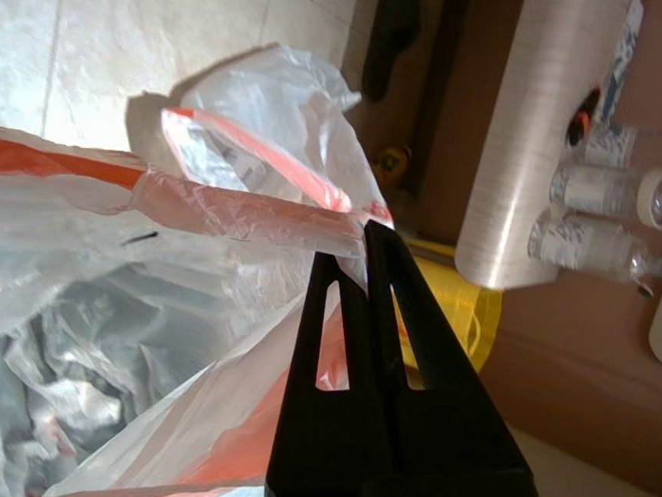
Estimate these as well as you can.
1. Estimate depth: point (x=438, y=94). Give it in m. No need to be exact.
Estimated at 1.20 meters.
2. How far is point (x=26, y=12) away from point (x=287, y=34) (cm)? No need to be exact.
Looks like 40 centimeters.
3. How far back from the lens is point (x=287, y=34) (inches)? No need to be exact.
About 32 inches.
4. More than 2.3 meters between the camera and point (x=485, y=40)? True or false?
false
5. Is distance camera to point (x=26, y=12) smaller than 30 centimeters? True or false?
false
